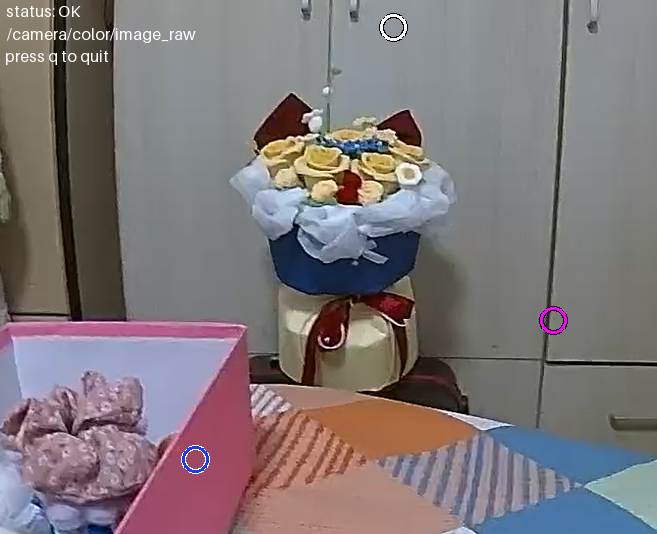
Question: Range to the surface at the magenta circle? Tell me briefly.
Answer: Close to 1143 millimeters.

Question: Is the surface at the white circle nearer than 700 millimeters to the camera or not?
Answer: No

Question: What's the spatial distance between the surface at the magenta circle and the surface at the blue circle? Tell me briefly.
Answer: About 874 millimeters, straight-line.

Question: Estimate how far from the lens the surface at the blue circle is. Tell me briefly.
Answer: 386 millimeters, roughly.

